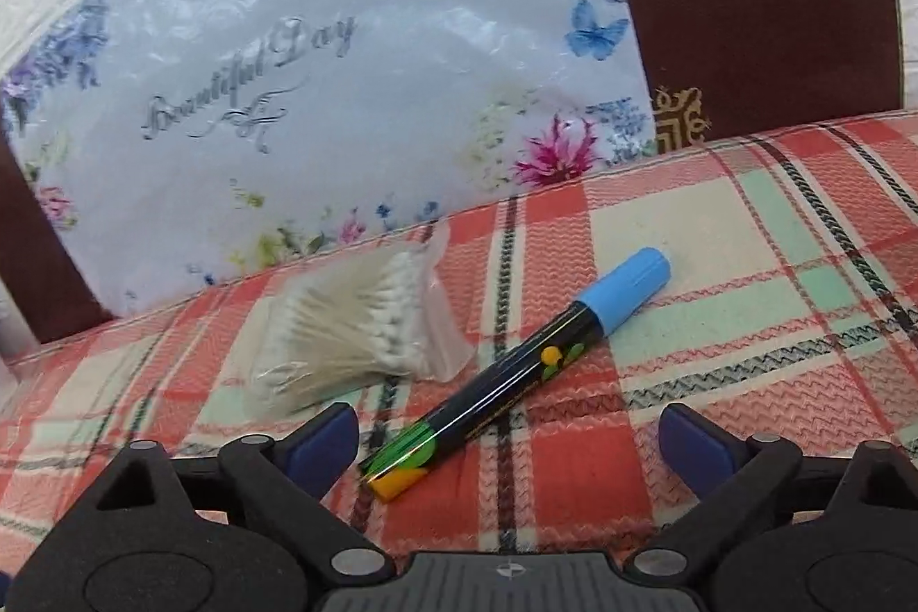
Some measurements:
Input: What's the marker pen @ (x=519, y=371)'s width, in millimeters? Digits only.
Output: 13
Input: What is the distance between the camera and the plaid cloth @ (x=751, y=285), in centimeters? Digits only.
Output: 17.5
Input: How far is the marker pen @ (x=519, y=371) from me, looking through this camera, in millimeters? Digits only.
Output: 157
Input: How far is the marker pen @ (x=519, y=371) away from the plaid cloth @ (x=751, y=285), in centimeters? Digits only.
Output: 9.1
